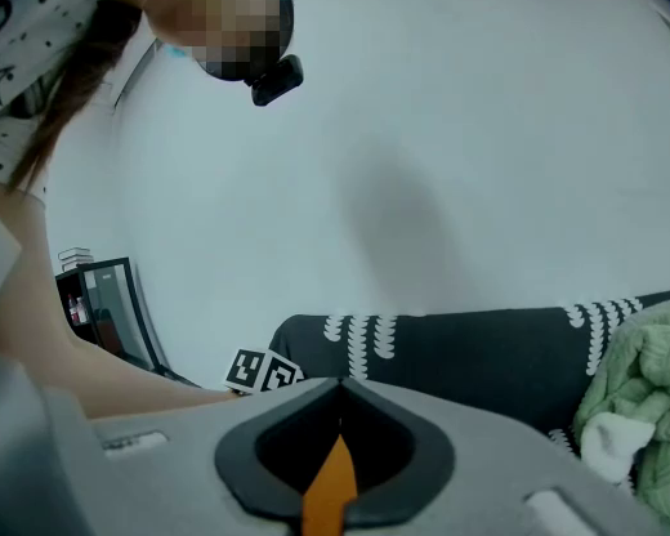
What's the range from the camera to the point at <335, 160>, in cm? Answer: 46
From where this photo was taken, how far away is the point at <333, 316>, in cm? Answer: 51
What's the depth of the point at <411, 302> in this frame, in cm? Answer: 45
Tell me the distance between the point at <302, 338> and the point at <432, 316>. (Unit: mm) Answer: 337
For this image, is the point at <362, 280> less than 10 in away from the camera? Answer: No.
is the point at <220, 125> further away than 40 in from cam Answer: No.
